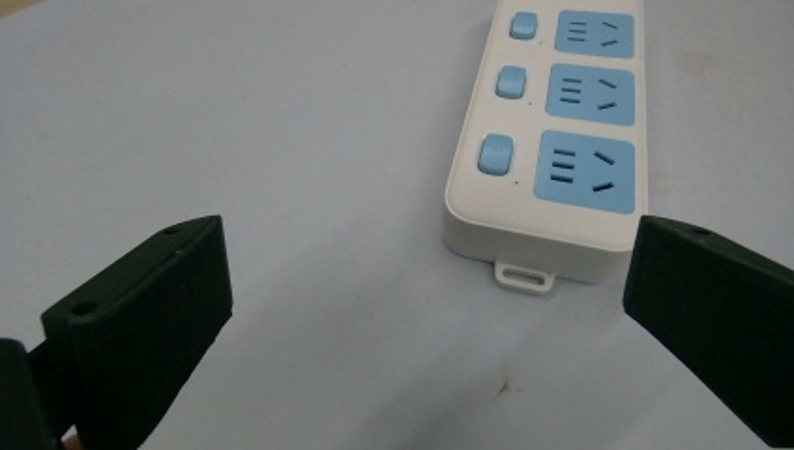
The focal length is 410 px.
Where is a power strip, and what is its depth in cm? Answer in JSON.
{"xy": [547, 194], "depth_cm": 14.6}
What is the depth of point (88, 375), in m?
0.056
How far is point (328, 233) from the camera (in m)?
0.179
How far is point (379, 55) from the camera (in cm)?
24.2
